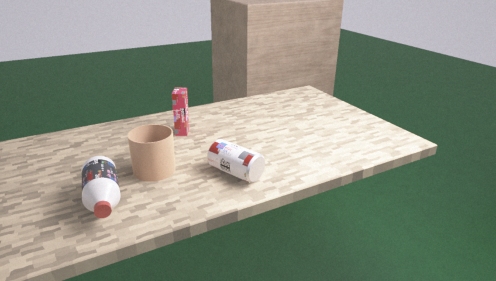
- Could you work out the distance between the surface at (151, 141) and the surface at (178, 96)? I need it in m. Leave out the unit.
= 0.157
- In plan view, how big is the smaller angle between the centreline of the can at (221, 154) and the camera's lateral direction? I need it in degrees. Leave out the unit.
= 38
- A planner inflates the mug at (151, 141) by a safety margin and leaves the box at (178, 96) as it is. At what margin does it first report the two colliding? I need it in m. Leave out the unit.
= 0.104
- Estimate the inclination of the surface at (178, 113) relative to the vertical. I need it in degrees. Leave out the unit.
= 0
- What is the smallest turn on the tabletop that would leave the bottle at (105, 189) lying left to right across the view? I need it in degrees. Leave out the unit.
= 68
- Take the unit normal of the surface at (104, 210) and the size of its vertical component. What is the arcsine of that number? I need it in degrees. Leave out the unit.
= 0
